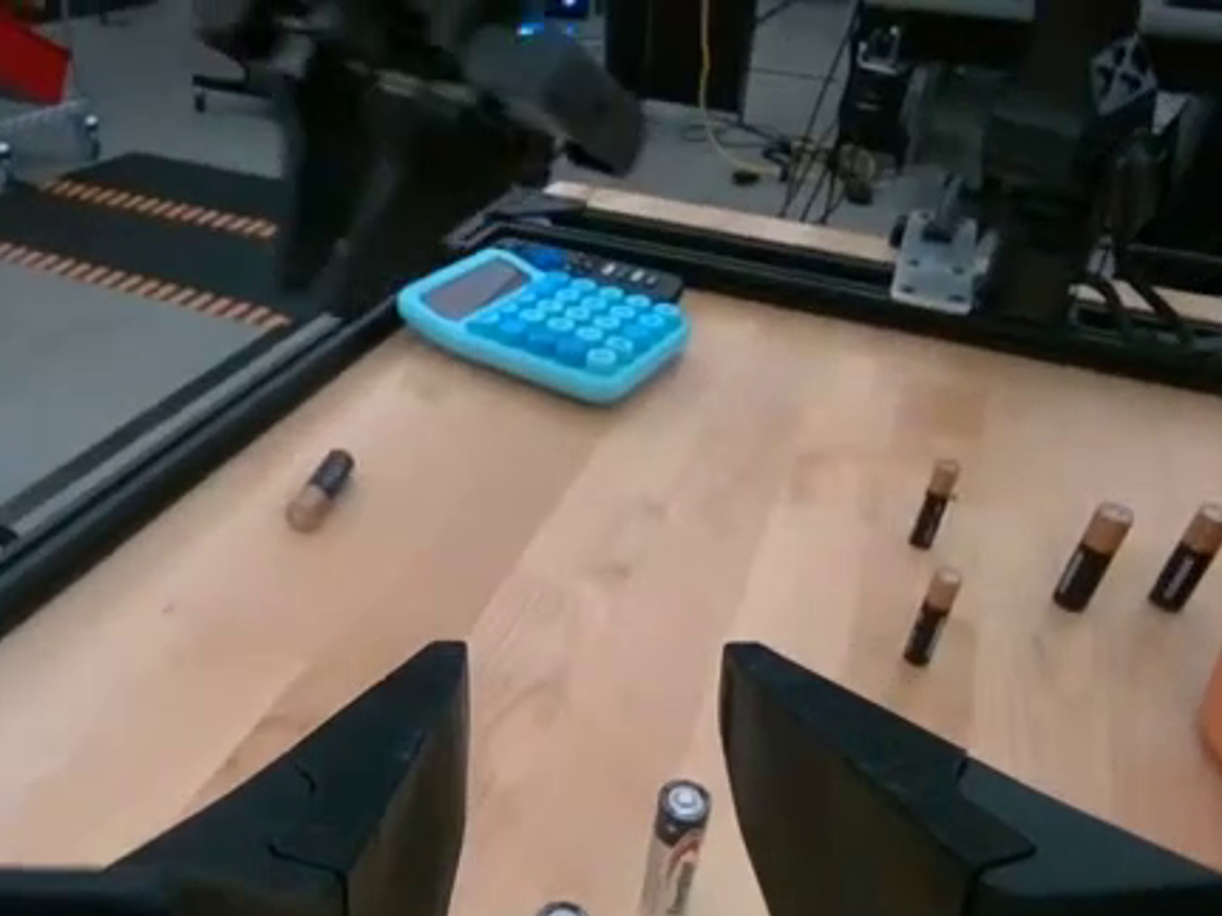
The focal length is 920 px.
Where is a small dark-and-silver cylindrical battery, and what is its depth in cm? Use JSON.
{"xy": [1110, 523], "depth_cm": 36.7}
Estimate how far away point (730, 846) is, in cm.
29.3
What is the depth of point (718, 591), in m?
0.392
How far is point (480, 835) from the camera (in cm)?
29.2
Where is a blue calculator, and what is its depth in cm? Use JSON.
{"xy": [551, 313], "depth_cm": 54.3}
